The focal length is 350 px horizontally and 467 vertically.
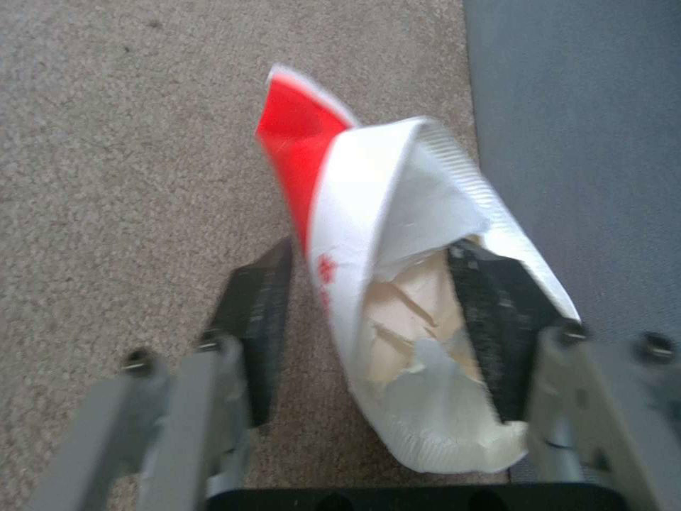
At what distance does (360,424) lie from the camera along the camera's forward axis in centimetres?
17.0

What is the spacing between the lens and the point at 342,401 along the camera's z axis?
170 millimetres

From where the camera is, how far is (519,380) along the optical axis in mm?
90

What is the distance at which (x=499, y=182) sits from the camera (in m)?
0.251

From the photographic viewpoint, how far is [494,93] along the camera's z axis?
278 millimetres

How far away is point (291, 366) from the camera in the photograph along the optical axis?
0.546 feet

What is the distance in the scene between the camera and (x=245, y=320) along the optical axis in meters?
0.087

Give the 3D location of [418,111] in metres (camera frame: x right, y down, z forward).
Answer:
(0.061, -0.086, 0.275)

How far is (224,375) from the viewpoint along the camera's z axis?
7.6 centimetres

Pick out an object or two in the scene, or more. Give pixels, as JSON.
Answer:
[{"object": "red-and-white wrapper", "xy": [397, 284]}]
